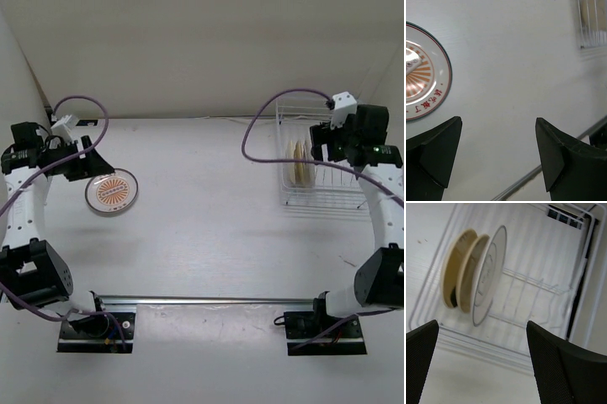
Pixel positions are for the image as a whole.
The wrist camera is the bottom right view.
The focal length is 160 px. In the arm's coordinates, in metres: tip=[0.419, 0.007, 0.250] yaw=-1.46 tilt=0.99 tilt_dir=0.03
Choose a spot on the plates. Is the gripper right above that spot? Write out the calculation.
Plates: at (488, 282)
Where the gripper would land: (477, 323)
Error right in the image ~ 0.024 m
Error up in the image ~ 0.079 m
Image right, in the arm's axes = (cos(yaw), sin(yaw)) = (cos(-1.46), sin(-1.46)) = (0.111, -0.994)
Image up, in the arm's axes = (-sin(yaw), cos(yaw)) = (0.994, 0.111)
Move = error right * image right + error up * image up = 0.024 * (0.111, -0.994) + 0.079 * (0.994, 0.111) = (0.081, -0.015) m
New position = tip + move = (0.419, 0.007) + (0.081, -0.015) = (0.500, -0.008) m
Distance to move = sqrt(0.081**2 + (-0.015)**2) = 0.082 m
Lined up (within 0.02 m)? 0.082 >= 0.02, so no
